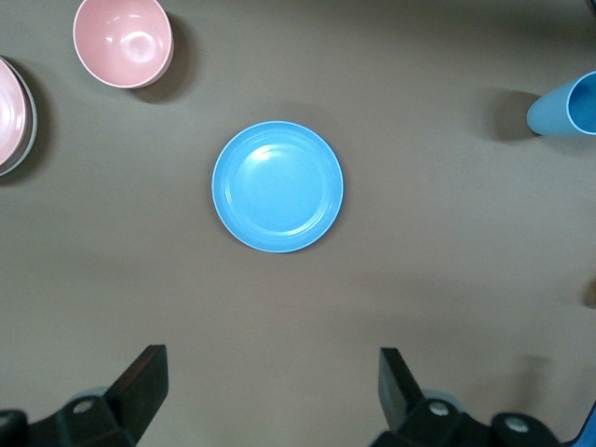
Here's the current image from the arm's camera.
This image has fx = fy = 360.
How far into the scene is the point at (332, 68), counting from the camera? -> about 544 millimeters
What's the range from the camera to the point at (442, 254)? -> about 579 millimeters
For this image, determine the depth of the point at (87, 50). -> about 507 millimeters
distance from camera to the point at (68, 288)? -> about 594 millimeters
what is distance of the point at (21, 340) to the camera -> about 607 millimeters
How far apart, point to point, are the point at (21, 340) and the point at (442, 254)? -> about 719 millimeters
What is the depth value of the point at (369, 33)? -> about 537 millimeters
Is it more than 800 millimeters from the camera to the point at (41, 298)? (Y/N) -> N
